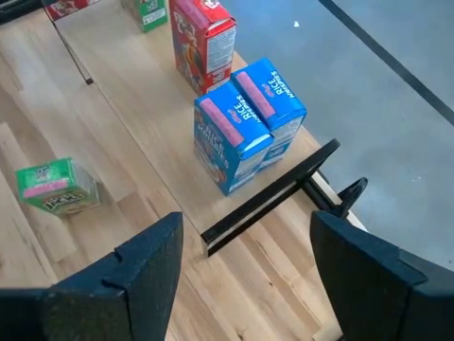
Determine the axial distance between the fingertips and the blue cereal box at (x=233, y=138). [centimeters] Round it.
16
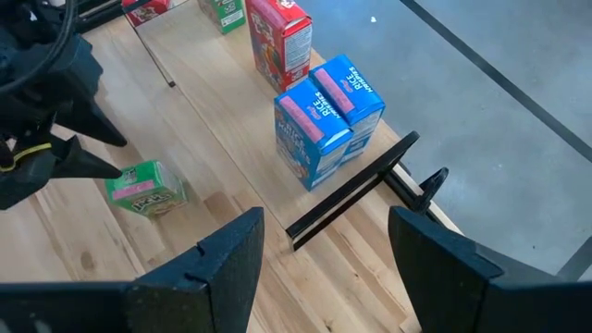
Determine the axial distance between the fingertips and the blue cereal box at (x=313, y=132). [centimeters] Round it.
16
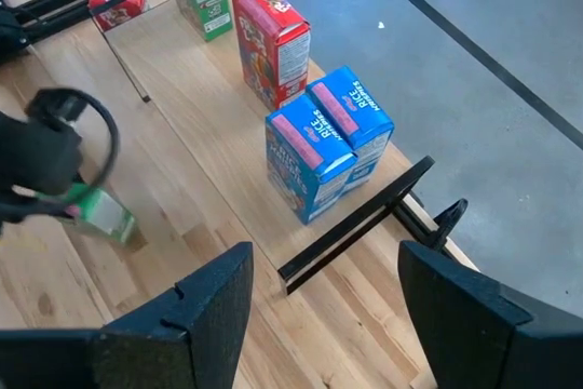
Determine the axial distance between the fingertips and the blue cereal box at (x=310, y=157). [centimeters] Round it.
16
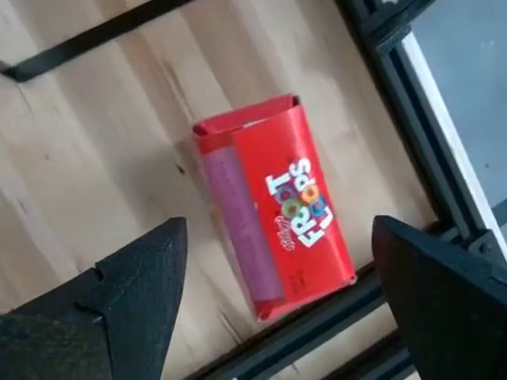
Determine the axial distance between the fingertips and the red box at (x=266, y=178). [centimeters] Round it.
3
